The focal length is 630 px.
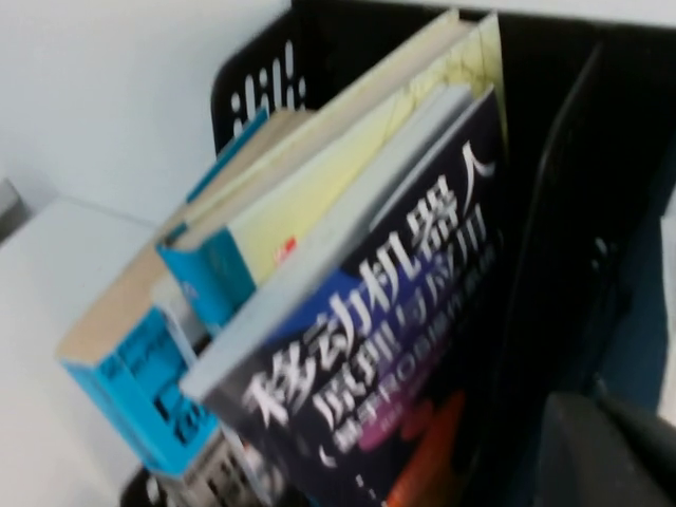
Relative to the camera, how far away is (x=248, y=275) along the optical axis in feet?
0.78

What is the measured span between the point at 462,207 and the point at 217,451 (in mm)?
188

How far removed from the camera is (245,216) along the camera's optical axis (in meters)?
0.23

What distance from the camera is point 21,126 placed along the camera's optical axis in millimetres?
628

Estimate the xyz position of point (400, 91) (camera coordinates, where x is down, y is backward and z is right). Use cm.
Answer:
(-7.5, -26.6, 2.8)

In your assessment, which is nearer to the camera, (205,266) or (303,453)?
(205,266)

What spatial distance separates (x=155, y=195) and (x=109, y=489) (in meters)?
0.27

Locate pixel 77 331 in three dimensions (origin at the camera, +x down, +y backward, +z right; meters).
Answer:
(0.023, -0.248, -0.099)

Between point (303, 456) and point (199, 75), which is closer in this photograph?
point (303, 456)

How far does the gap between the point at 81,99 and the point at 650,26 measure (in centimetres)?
44.9

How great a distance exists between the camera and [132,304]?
252mm

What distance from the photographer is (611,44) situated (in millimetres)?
280

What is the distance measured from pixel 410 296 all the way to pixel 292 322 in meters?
0.06

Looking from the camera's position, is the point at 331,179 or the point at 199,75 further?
the point at 199,75

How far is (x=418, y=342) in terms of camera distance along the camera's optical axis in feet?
0.95

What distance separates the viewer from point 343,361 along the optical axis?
256 millimetres

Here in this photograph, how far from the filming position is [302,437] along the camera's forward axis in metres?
0.26

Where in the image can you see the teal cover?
[644,327]
